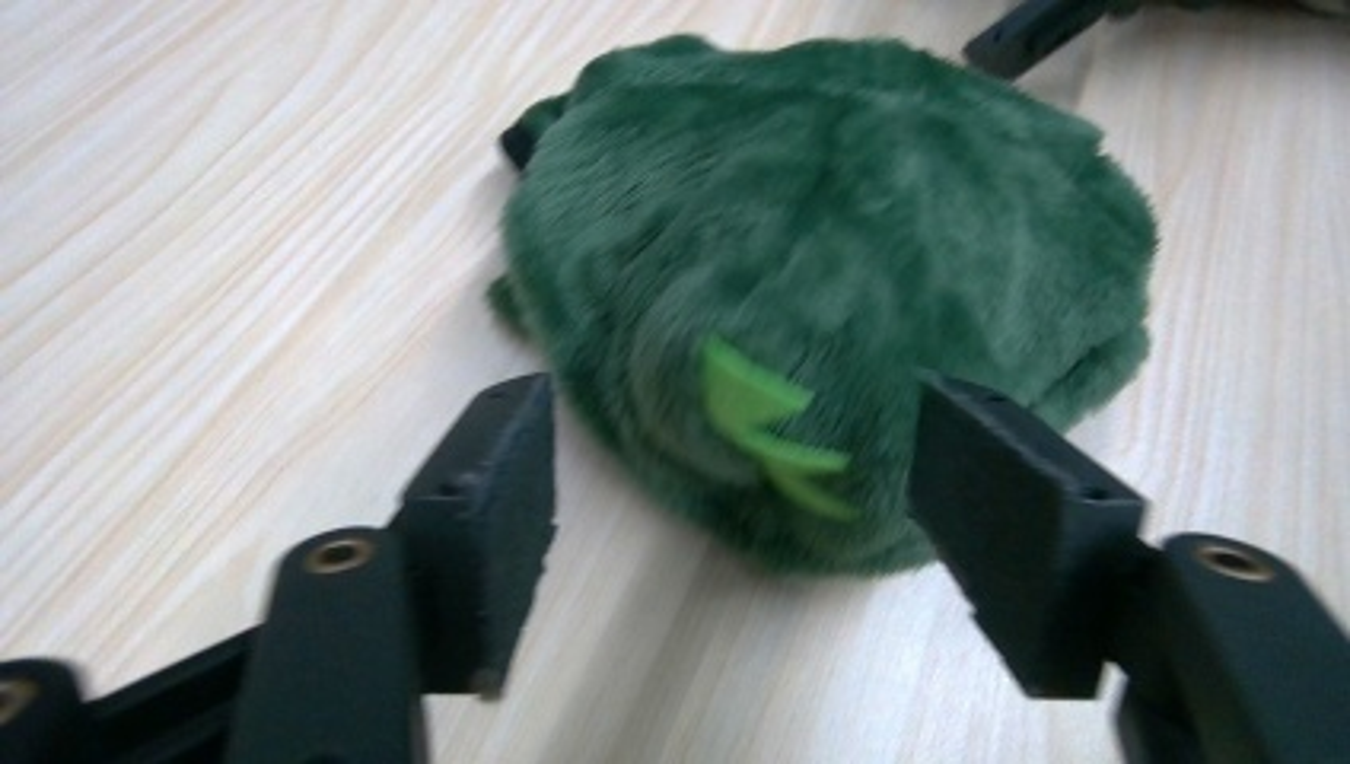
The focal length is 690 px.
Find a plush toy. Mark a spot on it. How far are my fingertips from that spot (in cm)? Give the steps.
Where the fingertips would meet: pixel (734, 428), depth ≈ 11.4 cm
Plush toy: pixel (845, 268), depth ≈ 12.9 cm
Ahead = object depth - fingertip depth = 12.9 - 11.4 = 1.5 cm
Right of the fingertips ≈ 2.2 cm
Down from the fingertips ≈ -2.9 cm
Straight-line distance = √(ahead² + right² + down²) = √(1.5² + 2.2² + (-2.9)²) = 3.9 cm
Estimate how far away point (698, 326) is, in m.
0.128
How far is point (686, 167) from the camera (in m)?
0.154
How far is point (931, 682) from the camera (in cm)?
15.6
